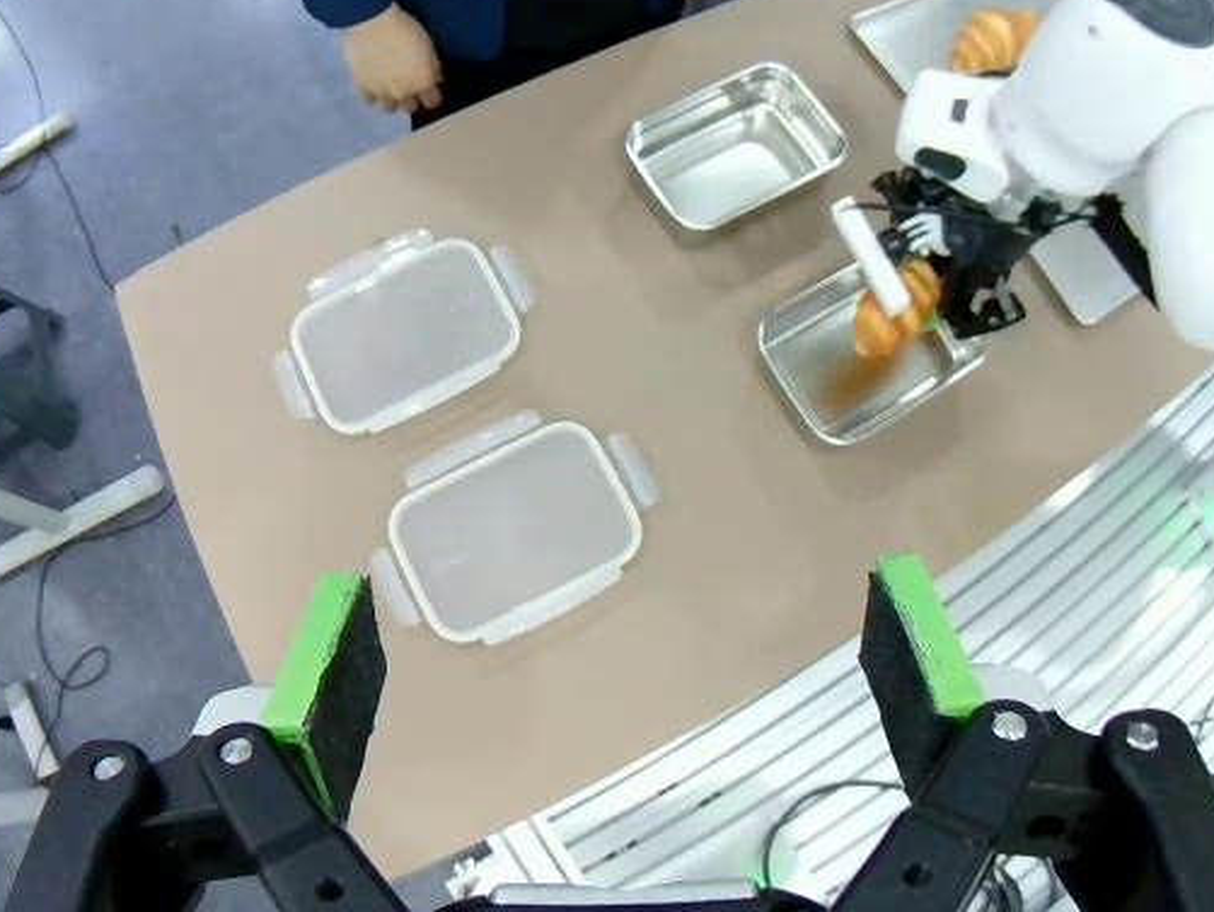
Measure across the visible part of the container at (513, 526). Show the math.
True size ~ 16.5 cm
Edge pixels: (466, 438), (555, 618)
Size in the image = sqrt((555 - 466)**2 + (618 - 438)**2) = 201 px
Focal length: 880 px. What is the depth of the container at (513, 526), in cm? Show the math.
Depth = focal length * true size / size in the image = 880 * 16.5 / 201 = 72.2 cm
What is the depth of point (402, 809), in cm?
61.0
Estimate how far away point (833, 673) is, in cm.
78.5
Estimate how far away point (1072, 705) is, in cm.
77.5
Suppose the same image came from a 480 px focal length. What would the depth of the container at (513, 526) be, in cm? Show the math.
Depth = focal length * true size / size in the image = 480 * 16.5 / 201 = 39.4 cm
